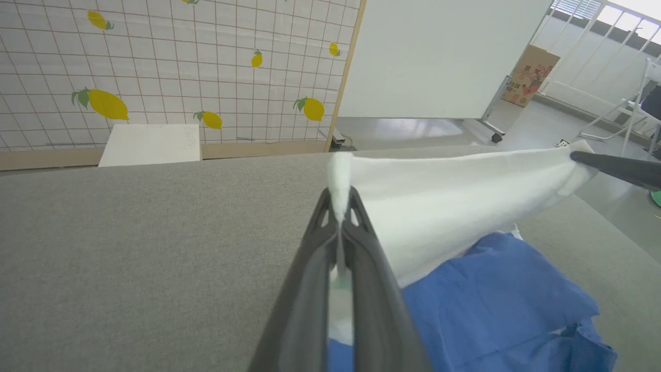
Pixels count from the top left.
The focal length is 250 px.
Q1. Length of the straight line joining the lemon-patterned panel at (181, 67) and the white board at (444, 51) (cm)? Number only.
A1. 110.4

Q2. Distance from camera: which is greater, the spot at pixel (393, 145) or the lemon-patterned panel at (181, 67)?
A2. spot at pixel (393, 145)

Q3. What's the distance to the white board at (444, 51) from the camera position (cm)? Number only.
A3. 117.5

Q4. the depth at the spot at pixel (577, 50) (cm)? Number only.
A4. 236.4

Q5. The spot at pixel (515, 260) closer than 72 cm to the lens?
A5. yes

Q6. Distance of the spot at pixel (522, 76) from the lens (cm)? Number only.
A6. 218.7

